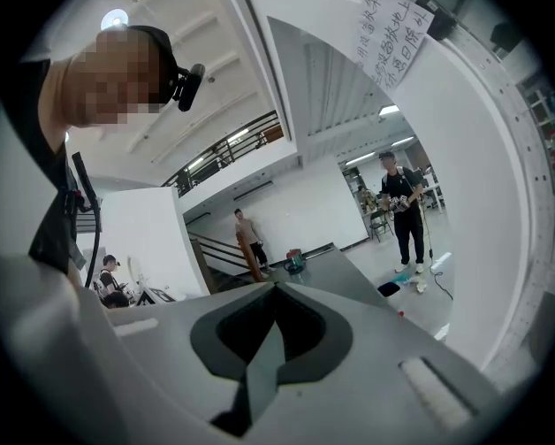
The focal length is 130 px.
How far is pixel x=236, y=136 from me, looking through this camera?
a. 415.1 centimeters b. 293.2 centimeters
b. 293.2 centimeters

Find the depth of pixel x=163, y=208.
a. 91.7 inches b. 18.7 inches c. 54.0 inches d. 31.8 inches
c. 54.0 inches

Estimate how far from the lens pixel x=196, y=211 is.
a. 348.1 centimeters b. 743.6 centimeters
a. 348.1 centimeters

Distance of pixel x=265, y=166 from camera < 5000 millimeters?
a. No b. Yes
b. Yes

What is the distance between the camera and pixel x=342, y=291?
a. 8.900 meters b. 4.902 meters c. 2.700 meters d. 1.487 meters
d. 1.487 meters

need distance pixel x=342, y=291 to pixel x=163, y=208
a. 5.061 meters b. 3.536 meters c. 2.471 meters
c. 2.471 meters

